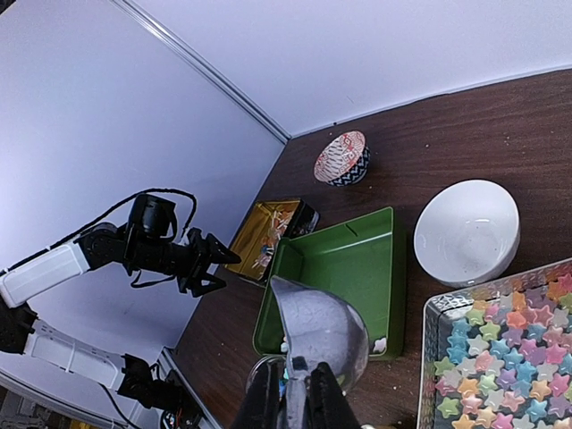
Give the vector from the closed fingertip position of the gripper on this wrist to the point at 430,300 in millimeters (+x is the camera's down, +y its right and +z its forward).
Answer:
(33, 137, 179)

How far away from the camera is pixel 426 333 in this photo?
0.845ft

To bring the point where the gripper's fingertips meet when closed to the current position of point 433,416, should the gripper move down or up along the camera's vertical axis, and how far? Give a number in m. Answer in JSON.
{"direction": "down", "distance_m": 0.148}

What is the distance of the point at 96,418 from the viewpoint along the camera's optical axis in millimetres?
566

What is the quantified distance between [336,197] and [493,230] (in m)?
0.325

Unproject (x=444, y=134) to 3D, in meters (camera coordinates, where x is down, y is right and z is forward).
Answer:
(-0.129, 0.255, 0.447)

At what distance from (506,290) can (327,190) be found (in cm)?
41.0

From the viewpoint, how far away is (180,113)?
766 mm

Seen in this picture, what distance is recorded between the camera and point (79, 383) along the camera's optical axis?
56.8 centimetres

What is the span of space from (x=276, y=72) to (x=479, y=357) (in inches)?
28.56

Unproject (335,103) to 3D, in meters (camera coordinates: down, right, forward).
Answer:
(-0.272, 0.112, 0.718)

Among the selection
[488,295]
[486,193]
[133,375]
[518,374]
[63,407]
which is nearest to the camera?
[518,374]

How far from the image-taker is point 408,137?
0.513 meters

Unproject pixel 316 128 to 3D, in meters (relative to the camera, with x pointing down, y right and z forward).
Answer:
(-0.242, 0.076, 0.850)

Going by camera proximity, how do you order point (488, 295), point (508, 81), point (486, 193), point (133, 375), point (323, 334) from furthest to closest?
point (133, 375), point (508, 81), point (486, 193), point (488, 295), point (323, 334)

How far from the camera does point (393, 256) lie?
346 mm

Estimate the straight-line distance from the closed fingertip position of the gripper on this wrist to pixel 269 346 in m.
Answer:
0.344

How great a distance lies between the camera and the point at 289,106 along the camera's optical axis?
82.0 centimetres

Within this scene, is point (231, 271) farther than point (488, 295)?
Yes

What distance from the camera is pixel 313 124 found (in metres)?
0.845

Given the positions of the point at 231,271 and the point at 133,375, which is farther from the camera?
the point at 231,271

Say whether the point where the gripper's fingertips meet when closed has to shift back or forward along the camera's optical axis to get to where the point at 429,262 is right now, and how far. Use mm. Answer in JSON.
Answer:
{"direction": "forward", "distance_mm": 198}

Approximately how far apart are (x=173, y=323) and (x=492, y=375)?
0.748 metres

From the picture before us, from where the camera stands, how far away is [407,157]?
487 mm

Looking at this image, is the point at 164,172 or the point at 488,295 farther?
the point at 164,172

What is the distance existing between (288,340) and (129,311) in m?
0.733

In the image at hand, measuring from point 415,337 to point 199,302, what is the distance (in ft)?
1.866
